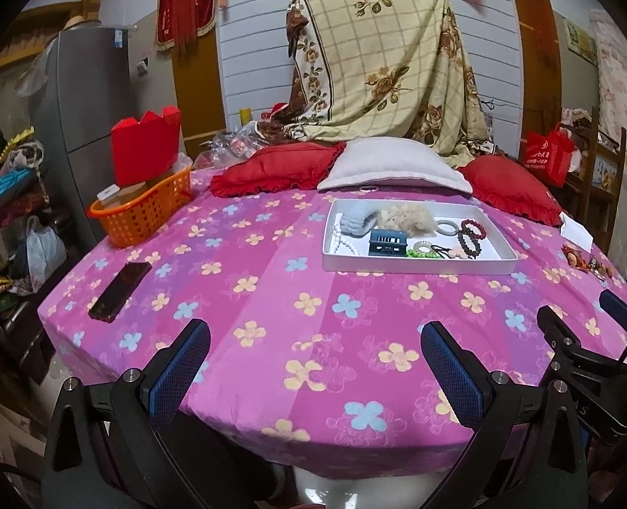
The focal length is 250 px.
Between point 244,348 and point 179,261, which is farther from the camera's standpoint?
point 179,261

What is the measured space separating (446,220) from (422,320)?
28.5 cm

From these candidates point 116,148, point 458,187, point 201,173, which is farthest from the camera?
point 201,173

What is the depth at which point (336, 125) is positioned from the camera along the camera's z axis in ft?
3.498

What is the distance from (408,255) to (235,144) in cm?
98.1

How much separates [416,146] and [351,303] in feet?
1.887

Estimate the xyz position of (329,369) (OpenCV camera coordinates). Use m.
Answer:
(0.017, 0.125, 0.255)

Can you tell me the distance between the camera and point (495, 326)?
0.872 feet

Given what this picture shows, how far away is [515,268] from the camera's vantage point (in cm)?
35.1

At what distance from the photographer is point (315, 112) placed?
3.608 feet

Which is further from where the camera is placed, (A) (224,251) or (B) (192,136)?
(B) (192,136)

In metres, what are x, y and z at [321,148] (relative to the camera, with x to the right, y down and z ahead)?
(0.024, -0.335, 0.752)

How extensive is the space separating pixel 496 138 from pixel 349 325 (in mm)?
1475

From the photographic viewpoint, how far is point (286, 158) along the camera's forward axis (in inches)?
28.43

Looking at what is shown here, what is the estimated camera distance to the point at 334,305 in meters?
0.335

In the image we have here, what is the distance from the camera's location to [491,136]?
3.383 feet

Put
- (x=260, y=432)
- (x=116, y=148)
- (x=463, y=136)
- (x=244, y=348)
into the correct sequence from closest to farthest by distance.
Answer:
1. (x=260, y=432)
2. (x=244, y=348)
3. (x=116, y=148)
4. (x=463, y=136)

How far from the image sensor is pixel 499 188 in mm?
557

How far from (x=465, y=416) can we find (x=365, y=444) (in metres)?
0.170

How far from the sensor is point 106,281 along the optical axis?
40.3 cm

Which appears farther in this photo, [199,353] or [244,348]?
[244,348]

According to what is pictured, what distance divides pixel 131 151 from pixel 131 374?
60.5 centimetres

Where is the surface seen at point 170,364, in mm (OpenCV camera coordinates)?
(-50, 39, 73)
